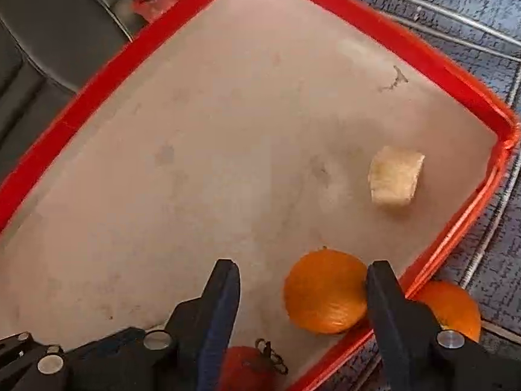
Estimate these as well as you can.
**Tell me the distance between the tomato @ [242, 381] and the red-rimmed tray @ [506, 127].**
About 148 mm

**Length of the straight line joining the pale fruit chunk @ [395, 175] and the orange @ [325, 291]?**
About 61 mm

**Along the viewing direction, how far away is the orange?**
About 104 mm

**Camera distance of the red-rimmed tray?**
About 140 mm

